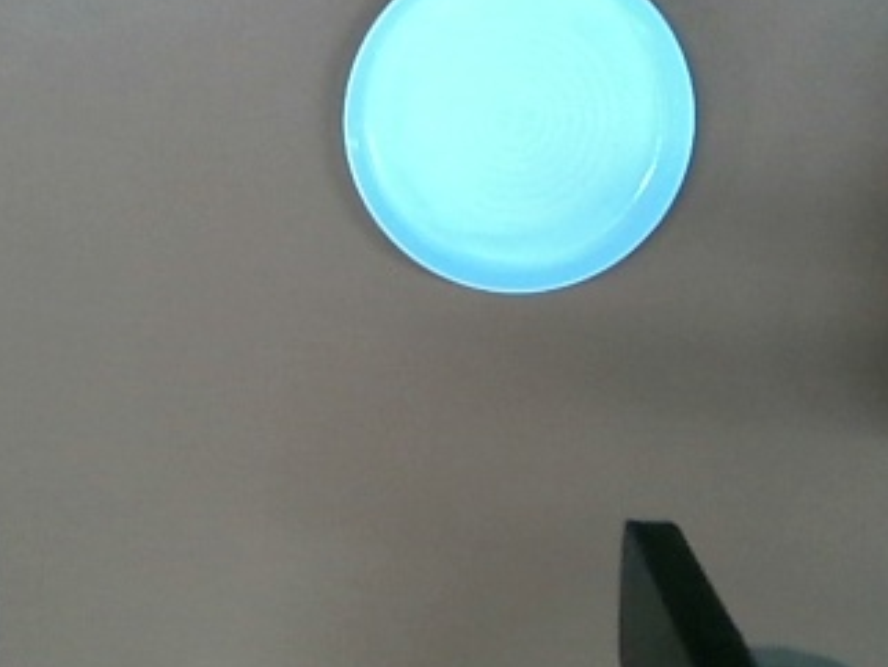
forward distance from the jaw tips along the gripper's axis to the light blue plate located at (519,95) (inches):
16.7
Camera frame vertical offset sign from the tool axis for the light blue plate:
up
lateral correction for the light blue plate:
right
